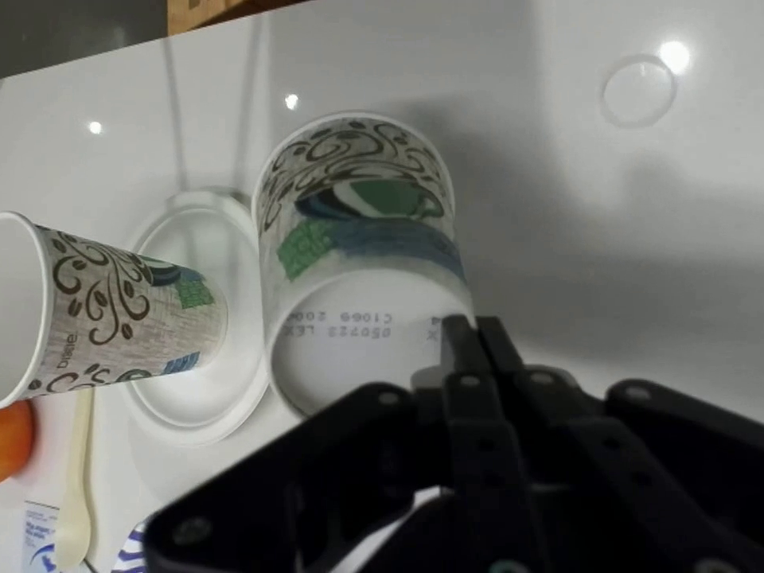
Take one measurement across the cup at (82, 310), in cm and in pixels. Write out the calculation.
Real span ≈ 7.5 cm
Opposite edges: (67, 233), (98, 385)
Apparent span = √((98 − 67)² + (385 − 233)²) = 155 px
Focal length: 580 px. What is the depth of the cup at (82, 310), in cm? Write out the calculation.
Distance = focal length × real span / apparent span = 580 × 7.5 / 155 = 28.1 cm
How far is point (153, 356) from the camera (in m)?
0.305
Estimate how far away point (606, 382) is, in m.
0.232
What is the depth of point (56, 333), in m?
0.248
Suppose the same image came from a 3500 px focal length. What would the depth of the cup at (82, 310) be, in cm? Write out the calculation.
Distance = focal length × real span / apparent span = 3500 × 7.5 / 155 = 169.4 cm
